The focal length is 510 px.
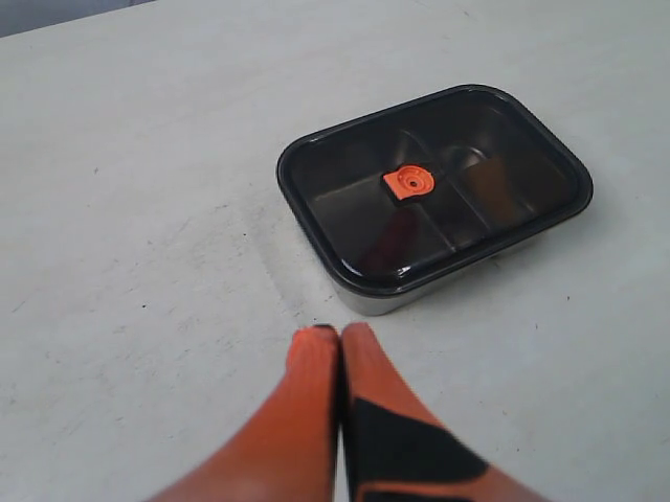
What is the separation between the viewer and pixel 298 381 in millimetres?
89

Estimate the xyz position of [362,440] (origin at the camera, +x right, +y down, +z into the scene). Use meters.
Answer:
(0.004, 0.030, 0.073)

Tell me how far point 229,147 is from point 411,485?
45.2 centimetres

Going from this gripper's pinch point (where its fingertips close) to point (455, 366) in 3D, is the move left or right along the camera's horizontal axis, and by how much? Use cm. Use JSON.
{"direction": "right", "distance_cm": 8.7}

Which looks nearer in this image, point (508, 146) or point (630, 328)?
point (630, 328)

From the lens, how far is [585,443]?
0.35m

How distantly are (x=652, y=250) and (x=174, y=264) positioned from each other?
399mm

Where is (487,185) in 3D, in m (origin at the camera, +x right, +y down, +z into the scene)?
(0.124, -0.034, 0.414)

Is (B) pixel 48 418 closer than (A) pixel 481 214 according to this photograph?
Yes

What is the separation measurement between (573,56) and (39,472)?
24.94 inches

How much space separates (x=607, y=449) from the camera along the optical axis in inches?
13.65

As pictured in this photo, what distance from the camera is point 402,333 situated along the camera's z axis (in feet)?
1.27

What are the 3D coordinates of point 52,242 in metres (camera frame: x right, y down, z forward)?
(-0.226, 0.012, 0.419)

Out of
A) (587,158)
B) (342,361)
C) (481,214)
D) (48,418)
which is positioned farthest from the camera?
(587,158)

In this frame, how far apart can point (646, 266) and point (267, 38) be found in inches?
17.42

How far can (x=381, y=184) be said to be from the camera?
1.299 ft

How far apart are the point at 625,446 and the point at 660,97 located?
15.22 inches

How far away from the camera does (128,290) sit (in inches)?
15.67

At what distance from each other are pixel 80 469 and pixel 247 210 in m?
0.22

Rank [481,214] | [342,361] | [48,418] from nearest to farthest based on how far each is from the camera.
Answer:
[342,361], [48,418], [481,214]

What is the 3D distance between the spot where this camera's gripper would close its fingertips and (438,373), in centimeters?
27.2

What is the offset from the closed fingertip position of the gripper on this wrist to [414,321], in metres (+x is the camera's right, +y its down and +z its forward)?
(0.060, 0.040, 0.273)

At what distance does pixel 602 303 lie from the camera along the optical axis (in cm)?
41.0

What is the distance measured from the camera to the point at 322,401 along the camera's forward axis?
0.275 ft

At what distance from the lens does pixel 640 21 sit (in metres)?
0.64

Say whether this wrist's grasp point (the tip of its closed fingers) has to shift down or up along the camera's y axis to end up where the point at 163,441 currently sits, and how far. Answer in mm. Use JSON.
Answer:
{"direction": "down", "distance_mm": 107}

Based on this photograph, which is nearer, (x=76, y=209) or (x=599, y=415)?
(x=599, y=415)
